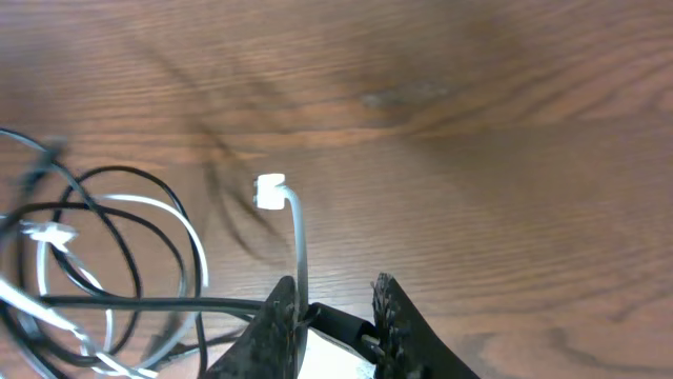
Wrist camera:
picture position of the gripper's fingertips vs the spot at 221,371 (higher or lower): Higher
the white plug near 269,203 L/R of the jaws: Left
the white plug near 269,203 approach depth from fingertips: 9in
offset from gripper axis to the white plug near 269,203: 2in left / 3in down
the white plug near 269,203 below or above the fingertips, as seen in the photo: Above
